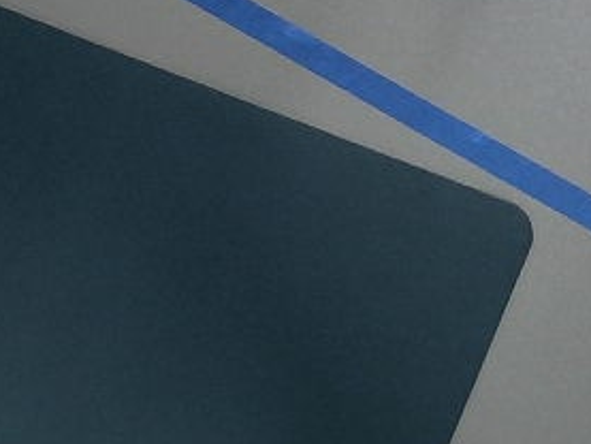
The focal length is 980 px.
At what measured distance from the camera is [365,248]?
32.1cm

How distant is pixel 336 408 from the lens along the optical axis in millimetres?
328

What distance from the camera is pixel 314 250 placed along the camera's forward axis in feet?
1.055

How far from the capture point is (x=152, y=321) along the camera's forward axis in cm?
32.5

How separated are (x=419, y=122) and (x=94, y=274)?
0.117m

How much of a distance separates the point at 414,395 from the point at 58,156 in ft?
0.461

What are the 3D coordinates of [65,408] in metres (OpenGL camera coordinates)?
(-0.077, -0.063, -0.329)

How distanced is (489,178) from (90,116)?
5.12 inches

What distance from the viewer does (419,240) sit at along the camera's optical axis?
0.321 metres

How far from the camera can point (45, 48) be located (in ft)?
1.031

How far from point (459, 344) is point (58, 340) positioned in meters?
0.132

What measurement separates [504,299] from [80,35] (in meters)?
0.162

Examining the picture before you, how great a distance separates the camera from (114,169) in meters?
0.319

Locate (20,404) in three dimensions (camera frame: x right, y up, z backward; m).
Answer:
(-0.093, -0.062, -0.329)

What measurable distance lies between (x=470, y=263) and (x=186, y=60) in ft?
0.368

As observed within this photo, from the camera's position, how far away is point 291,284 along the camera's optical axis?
0.323m

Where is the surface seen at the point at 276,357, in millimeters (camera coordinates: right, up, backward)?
(-7, -45, -326)

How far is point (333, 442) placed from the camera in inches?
12.97
